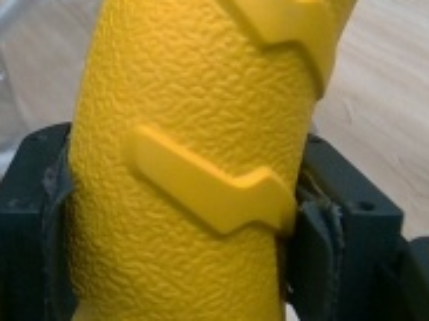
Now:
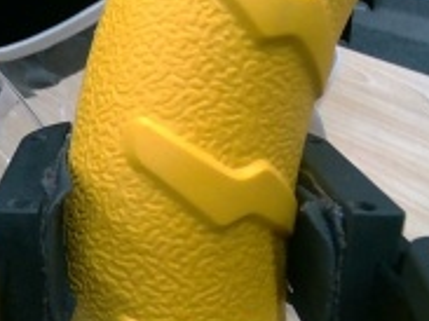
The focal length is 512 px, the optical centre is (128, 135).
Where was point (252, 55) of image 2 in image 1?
moved
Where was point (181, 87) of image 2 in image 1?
moved
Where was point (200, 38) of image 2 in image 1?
moved
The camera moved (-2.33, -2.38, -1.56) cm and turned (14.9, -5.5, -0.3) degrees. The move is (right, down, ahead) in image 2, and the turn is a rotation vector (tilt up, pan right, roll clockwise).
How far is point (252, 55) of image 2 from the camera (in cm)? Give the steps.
In image 1: it moved, so can't triangulate
Depth by eye ≈ 6.9 cm
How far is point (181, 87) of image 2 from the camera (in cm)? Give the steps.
In image 1: it moved, so can't triangulate
Depth by eye ≈ 7.0 cm
